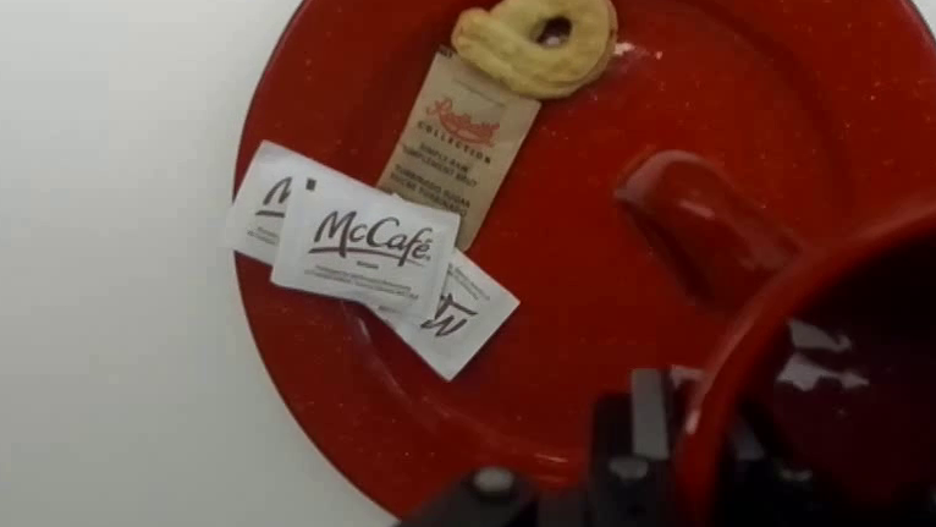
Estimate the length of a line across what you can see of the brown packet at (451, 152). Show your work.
Physical size ≈ 5.3 cm
Endpoints: (425, 204), (489, 78)
Size in the image = √((489 − 425)² + (204 − 78)²) = 141 px
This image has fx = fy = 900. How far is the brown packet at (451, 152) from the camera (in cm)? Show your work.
Distance = focal length × physical size / size in the image = 900 × 5.3 / 141 = 33.8 cm
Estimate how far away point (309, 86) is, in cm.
32.4
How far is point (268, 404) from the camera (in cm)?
37.7
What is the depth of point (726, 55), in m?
0.312
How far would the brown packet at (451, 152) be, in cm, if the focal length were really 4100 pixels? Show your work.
Distance = focal length × physical size / size in the image = 4100 × 5.3 / 141 = 154.1 cm
